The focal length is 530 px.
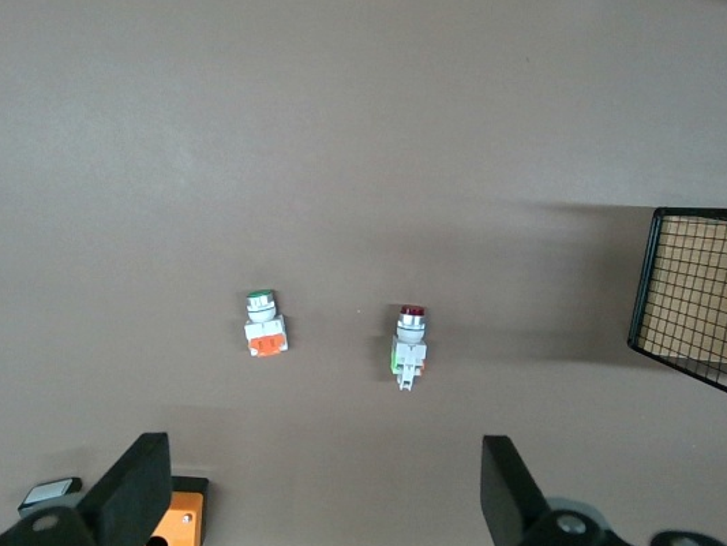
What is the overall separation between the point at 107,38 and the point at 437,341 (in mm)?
452

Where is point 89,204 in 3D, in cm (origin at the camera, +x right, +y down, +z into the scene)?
(-27.5, -6.9, 52.4)

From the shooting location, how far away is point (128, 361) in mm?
550

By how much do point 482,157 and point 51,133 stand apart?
1.422 feet

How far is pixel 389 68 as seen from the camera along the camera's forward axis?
0.530 metres

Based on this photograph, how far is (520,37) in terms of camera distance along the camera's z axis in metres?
0.537

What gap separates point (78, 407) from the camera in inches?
21.74

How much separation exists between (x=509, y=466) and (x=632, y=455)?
1.901ft

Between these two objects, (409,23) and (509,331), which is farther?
(509,331)

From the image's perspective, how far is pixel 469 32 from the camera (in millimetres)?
532

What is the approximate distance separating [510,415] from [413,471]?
125 mm

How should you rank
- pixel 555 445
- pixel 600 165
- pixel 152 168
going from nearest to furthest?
pixel 152 168, pixel 600 165, pixel 555 445

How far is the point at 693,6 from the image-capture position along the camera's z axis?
54.8 cm

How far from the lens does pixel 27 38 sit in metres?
0.498

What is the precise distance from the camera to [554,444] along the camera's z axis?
0.604m

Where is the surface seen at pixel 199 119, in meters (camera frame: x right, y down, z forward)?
(-0.163, -0.153, 0.522)

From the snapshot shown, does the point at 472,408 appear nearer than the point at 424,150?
No

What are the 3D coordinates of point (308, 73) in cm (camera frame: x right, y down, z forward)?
(-5.5, -20.0, 52.4)

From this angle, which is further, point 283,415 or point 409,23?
point 283,415

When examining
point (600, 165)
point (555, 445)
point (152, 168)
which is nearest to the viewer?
point (152, 168)

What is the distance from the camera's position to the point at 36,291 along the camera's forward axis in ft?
1.743

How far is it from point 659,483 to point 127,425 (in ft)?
1.995

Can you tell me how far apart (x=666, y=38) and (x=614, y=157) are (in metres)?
0.133
